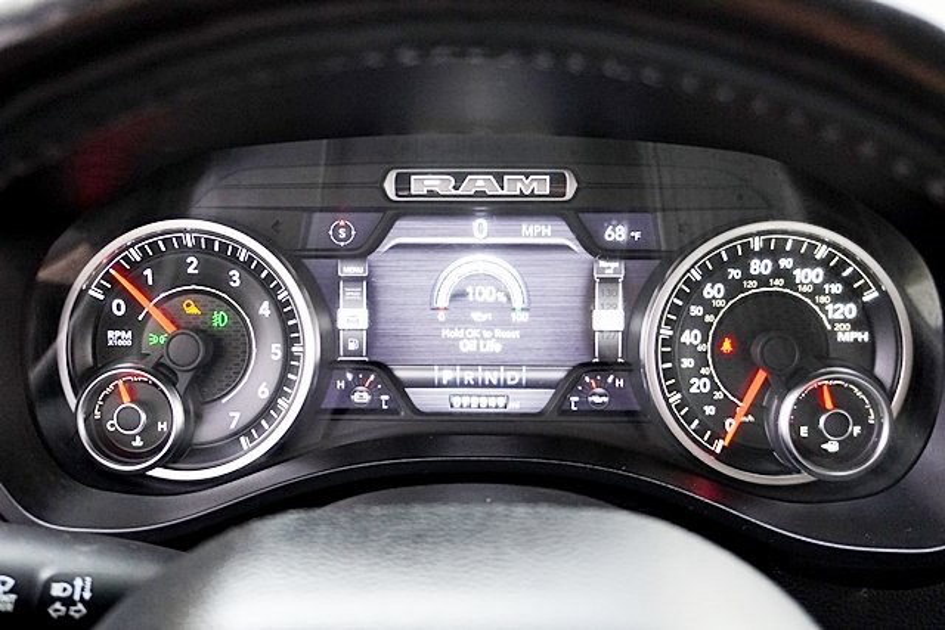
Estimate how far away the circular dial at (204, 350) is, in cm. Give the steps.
Edge pixels: (54, 345), (320, 345)
Real span ~ 11.8 cm
Apparent span = 320 - 54 = 266 px
Focal length ~ 1050 px
Depth = focal length * real span / apparent span = 1050 * 11.8 / 266 = 46.6 cm
